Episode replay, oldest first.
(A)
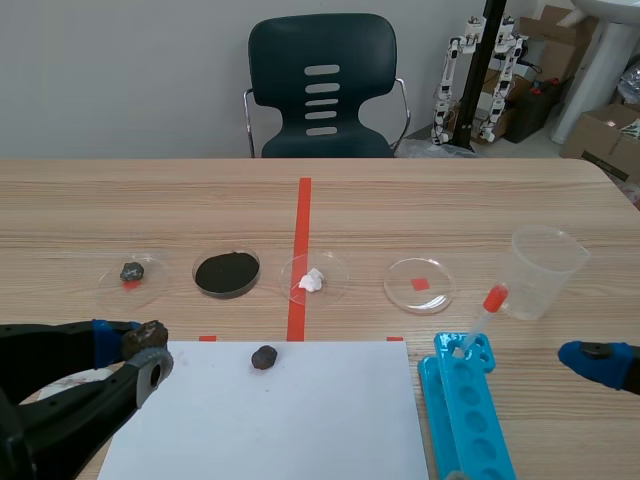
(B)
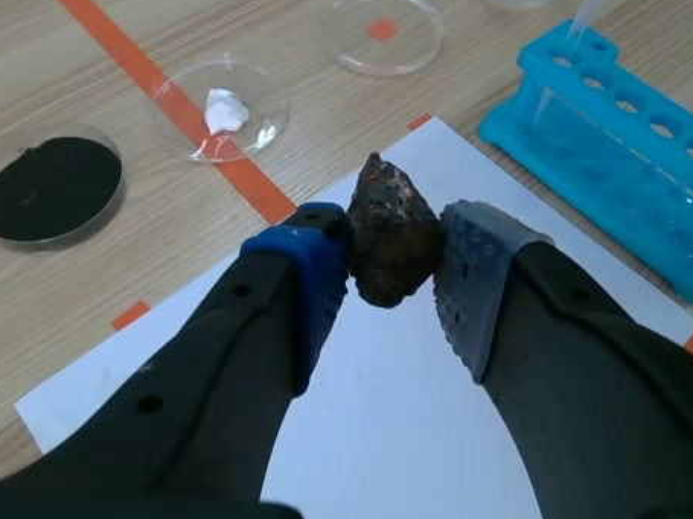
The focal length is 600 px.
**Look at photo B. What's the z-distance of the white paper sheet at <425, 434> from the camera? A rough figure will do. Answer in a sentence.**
The white paper sheet at <425, 434> is at a depth of 29 centimeters.

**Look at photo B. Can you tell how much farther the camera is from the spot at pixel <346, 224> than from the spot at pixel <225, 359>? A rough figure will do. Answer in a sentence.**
Along the optical axis, the spot at pixel <346, 224> is offset behind the spot at pixel <225, 359> by 6 centimeters.

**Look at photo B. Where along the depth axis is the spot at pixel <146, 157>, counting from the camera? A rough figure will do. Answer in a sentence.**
The image puts the spot at pixel <146, 157> at a depth of 36 centimeters.

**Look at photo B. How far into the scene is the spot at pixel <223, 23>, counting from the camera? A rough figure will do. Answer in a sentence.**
Looking through the camera, the spot at pixel <223, 23> is about 42 centimeters away.

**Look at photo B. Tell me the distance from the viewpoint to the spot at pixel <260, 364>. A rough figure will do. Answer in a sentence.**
From where the picture was taken, the spot at pixel <260, 364> is about 10 centimeters away.

